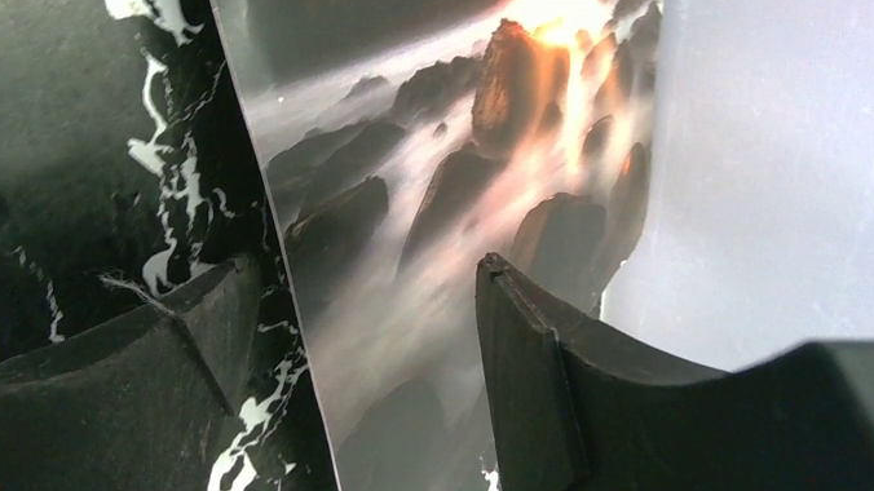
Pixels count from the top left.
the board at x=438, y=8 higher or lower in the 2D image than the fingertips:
higher
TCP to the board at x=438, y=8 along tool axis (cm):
7
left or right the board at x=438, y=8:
right
